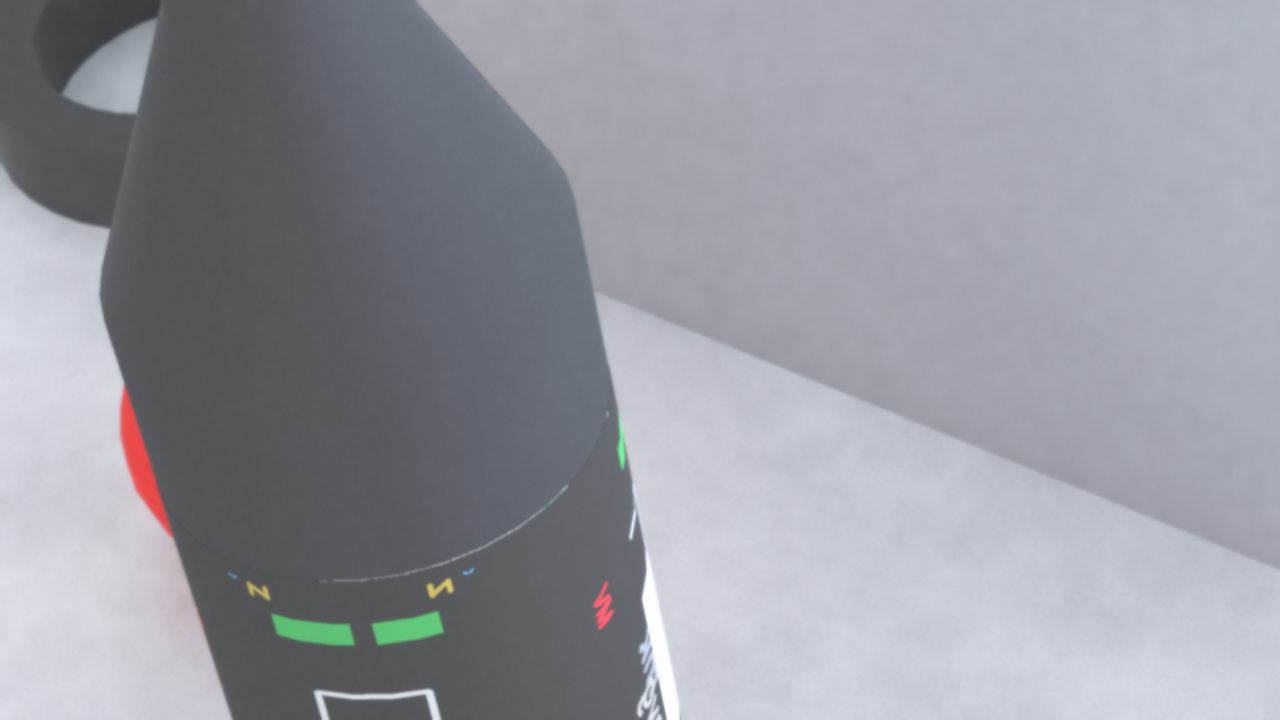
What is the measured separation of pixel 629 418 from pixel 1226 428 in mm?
143

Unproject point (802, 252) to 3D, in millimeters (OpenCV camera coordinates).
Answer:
(35, -23, 788)

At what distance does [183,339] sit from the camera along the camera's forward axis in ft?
1.813

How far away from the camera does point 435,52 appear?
1.804 ft

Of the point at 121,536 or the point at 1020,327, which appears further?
the point at 121,536

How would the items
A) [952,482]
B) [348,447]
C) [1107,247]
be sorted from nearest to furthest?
[348,447]
[1107,247]
[952,482]

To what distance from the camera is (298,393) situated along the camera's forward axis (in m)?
0.548

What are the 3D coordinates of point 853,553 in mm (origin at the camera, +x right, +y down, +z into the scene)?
(45, 41, 773)

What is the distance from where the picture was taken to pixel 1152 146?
69.7 centimetres

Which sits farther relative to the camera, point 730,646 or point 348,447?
point 730,646

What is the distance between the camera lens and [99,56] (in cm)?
94.5

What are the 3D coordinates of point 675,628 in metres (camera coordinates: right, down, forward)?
(0.007, 0.056, 0.764)

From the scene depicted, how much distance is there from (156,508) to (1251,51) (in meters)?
0.252

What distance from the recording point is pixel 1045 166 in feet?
2.362

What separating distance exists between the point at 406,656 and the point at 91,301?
0.308 meters

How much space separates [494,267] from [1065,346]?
22.6 cm

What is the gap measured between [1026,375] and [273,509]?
243 mm

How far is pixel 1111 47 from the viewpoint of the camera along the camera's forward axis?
68.7 cm

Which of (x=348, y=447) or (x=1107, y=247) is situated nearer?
(x=348, y=447)

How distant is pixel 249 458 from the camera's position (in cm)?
55.8

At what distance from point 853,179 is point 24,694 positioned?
20.6cm

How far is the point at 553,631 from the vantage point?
0.594 meters

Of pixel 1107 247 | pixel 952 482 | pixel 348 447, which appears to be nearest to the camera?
pixel 348 447
